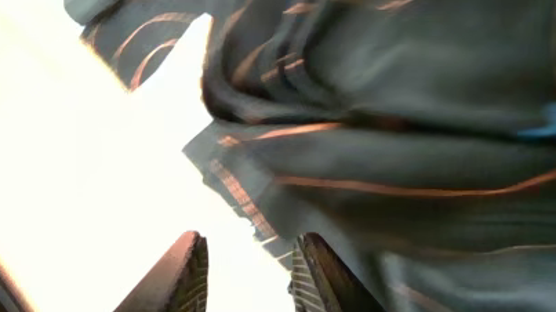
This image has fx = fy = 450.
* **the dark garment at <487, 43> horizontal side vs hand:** Right
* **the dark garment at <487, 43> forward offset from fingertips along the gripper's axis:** 6 millimetres
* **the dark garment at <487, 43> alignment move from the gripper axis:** Right by 44 millimetres, then up by 45 millimetres
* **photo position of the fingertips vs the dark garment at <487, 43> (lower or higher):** Lower
